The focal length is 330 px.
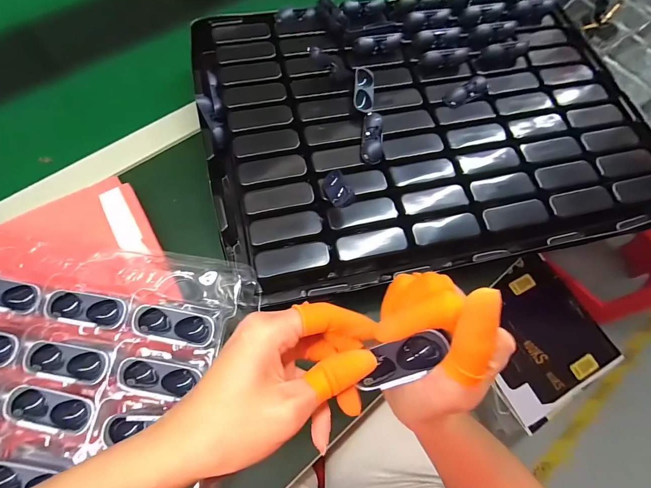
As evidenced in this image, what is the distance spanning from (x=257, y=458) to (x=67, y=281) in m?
0.215

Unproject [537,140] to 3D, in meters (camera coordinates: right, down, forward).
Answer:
(0.223, -0.109, 0.364)

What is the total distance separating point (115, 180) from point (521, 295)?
1009 millimetres

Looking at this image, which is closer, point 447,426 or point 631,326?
point 447,426

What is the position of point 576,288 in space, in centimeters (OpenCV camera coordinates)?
(71.5, 12.7, 98.7)

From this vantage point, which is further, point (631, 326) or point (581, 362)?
point (631, 326)

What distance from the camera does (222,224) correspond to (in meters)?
0.296

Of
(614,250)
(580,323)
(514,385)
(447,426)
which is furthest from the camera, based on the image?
(614,250)

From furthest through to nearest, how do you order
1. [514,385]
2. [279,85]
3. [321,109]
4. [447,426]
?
[514,385], [321,109], [279,85], [447,426]

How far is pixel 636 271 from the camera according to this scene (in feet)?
4.073

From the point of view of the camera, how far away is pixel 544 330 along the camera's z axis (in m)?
0.917

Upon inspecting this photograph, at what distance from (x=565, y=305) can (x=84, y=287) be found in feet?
3.668

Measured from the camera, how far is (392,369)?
0.190 meters

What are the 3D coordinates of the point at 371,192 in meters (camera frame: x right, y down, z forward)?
(0.043, -0.049, 0.322)

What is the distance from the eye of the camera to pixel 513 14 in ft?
1.404

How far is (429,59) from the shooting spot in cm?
37.1

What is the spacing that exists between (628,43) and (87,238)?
725mm

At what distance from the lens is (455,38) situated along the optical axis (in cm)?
39.2

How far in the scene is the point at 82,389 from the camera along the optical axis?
0.730 ft

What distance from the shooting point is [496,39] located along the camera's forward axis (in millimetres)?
402

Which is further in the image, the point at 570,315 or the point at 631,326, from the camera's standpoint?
the point at 631,326

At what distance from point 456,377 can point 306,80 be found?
321 millimetres

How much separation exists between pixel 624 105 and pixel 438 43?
0.736 feet
